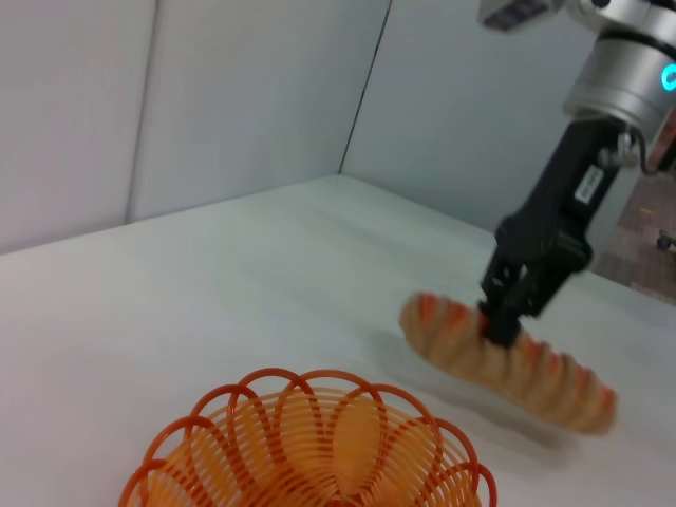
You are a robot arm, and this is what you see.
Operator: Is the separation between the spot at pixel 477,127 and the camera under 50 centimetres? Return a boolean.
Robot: false
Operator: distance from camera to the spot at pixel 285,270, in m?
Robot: Approximately 0.525 metres.
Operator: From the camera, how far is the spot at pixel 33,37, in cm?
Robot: About 39.4 centimetres from the camera.
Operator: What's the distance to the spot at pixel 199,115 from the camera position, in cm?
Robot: Close to 55.7 centimetres.
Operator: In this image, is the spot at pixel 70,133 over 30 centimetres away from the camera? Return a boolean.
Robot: true
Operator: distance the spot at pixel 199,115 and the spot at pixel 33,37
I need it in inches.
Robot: My estimate is 6.9 inches.
